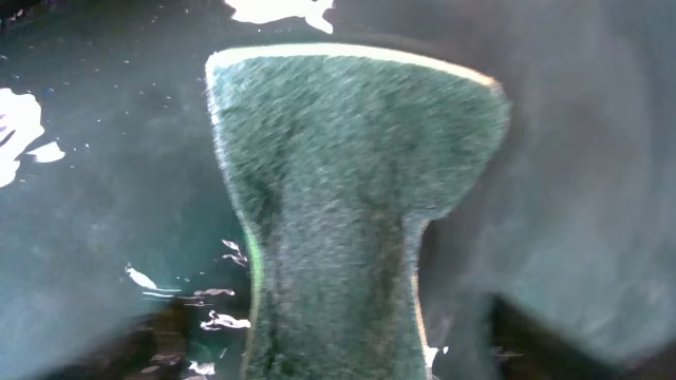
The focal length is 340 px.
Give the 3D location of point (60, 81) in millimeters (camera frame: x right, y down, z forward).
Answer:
(-62, -24, 76)

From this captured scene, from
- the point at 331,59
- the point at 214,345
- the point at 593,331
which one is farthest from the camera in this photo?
the point at 593,331

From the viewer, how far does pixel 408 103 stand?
8.0cm

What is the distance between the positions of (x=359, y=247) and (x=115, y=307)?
6.8cm

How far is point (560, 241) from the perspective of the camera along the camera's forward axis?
107 millimetres

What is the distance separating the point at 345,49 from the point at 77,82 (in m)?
0.061

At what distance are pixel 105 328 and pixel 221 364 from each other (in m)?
0.033

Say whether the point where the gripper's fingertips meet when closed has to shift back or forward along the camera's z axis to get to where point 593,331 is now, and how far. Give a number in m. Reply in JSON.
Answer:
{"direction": "forward", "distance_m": 0.025}

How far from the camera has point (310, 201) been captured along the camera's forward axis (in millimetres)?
80

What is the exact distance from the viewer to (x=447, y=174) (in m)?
0.088

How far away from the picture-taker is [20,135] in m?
0.077

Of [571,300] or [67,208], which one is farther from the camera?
[571,300]

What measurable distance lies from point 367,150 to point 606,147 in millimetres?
76

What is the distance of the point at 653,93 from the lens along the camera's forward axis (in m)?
0.098

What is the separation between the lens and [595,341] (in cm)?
12.1

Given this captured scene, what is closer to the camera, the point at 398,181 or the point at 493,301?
the point at 398,181

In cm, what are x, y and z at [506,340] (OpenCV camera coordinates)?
(4.3, 3.8, 8.8)

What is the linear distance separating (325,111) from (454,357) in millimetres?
92

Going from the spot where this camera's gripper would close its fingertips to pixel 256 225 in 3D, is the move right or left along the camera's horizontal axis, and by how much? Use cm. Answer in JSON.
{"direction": "left", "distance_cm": 1.9}

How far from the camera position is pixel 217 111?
0.077 metres

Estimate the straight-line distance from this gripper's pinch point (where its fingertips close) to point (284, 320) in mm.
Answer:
17

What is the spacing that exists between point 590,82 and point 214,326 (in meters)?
0.126

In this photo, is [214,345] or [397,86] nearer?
[397,86]

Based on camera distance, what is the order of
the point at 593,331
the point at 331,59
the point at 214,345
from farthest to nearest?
the point at 593,331 → the point at 214,345 → the point at 331,59

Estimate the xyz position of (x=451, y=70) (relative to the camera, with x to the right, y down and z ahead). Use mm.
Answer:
(28, -30, 83)

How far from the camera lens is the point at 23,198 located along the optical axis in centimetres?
8.1

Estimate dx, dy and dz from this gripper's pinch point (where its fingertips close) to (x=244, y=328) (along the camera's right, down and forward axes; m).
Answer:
(-0.026, 0.006, 0.004)
